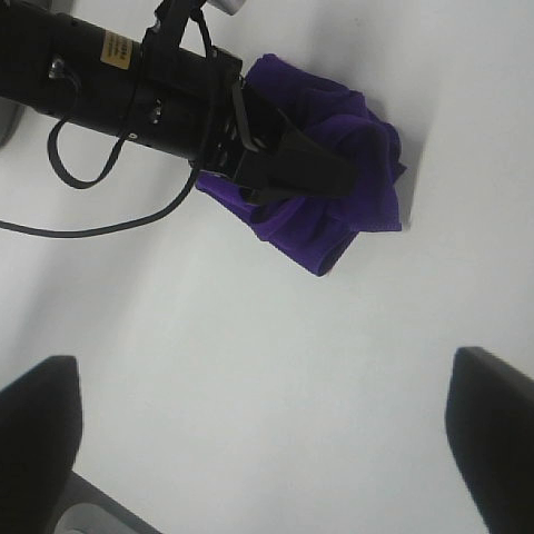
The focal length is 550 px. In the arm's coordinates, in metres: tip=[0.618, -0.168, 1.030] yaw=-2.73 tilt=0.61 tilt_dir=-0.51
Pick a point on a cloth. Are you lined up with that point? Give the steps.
Cloth: at (313, 228)
Where the gripper would land if lowered vertically: (415, 336)
Error right in the image ≈ -0.068 m
Error up in the image ≈ 0.077 m
Image right, in the arm's axes = (cos(yaw), sin(yaw)) = (cos(-2.73), sin(-2.73)) = (-0.916, -0.400)
Image up, in the arm's axes = (-sin(yaw), cos(yaw)) = (0.400, -0.916)
Move = error right × image right + error up × image up = -0.068 × (-0.916, -0.400) + 0.077 × (0.400, -0.916) = (0.093, -0.043) m
New position = tip + move = (0.618, -0.168) + (0.093, -0.043) = (0.711, -0.211) m
Distance to move = √(0.093² + (-0.043)²) = 0.102 m
Lined up (within 0.02 m)? 0.102 ≥ 0.02, so no
